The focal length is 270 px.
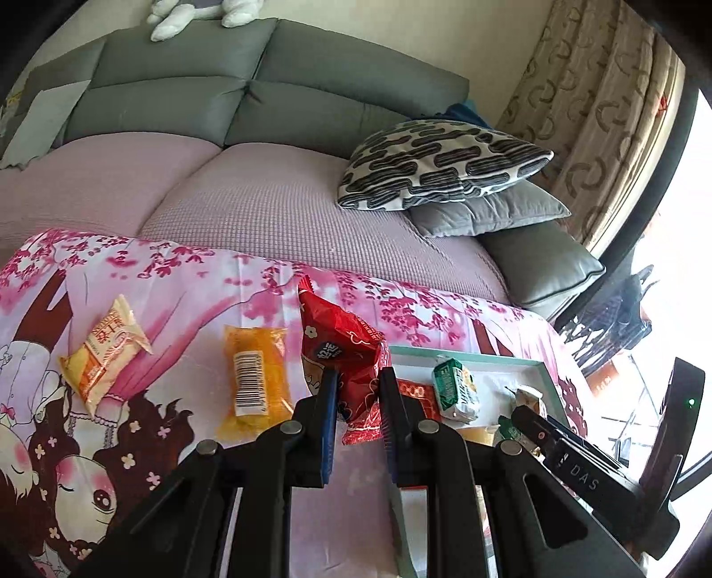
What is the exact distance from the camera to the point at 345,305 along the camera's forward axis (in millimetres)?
329

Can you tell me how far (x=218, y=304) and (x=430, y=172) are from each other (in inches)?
16.18

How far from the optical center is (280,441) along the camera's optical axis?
0.069 meters

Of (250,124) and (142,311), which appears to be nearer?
(142,311)

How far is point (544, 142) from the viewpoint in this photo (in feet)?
2.589

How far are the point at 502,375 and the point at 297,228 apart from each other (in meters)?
0.378

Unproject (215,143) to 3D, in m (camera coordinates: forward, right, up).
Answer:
(0.679, -0.446, 0.522)

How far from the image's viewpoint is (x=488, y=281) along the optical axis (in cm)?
53.0

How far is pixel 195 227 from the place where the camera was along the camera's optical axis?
1.154ft

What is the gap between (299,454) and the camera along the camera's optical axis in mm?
69

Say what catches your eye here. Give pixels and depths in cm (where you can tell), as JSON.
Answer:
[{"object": "black-and-white patterned cushion", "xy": [436, 165], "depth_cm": 43.6}, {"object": "grey sofa", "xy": [249, 89], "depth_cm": 63.0}, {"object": "red snack packet", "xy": [343, 356]}, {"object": "barcode label", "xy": [254, 378], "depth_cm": 18.8}, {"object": "grey cushion", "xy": [490, 209], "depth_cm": 51.0}, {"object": "pink cartoon cloth", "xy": [187, 276], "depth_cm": 27.2}]

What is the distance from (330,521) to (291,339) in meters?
0.179

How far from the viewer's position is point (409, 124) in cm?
53.8

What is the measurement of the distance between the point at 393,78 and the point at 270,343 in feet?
3.196

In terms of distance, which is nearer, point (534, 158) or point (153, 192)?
point (534, 158)

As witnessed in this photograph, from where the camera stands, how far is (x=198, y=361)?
0.720ft

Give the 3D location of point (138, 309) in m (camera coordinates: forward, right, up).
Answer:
(0.221, -0.226, -0.003)

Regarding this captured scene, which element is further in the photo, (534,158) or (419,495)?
(534,158)
